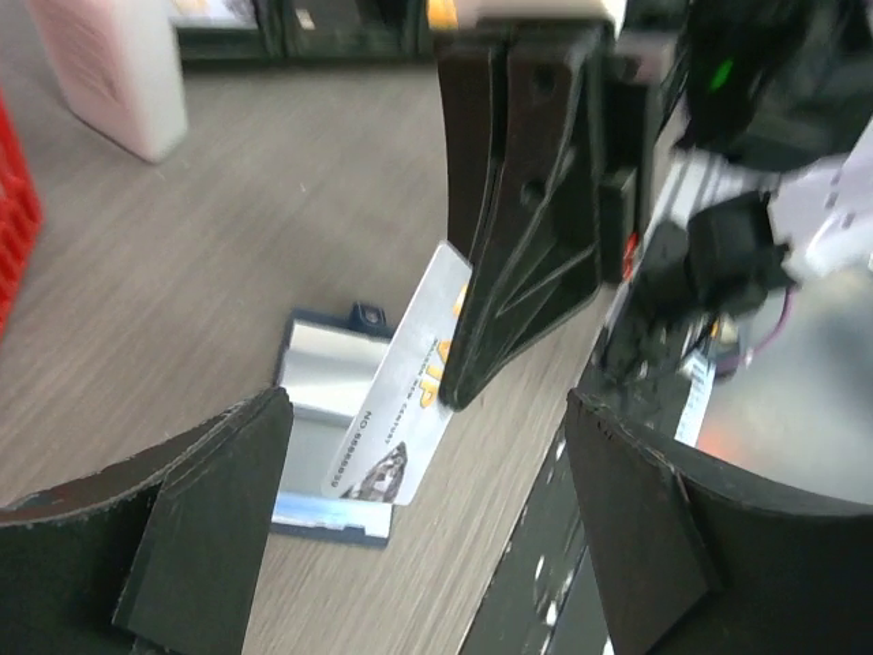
Along the approach direction, how far must the gripper still advance to reach the white bottle?
[A] 0.145 m [B] 0.241 m
=> B
Where does the white bottle sit laterally compared with the fingertips?
[A] right by 0.182 m [B] left by 0.182 m
=> B
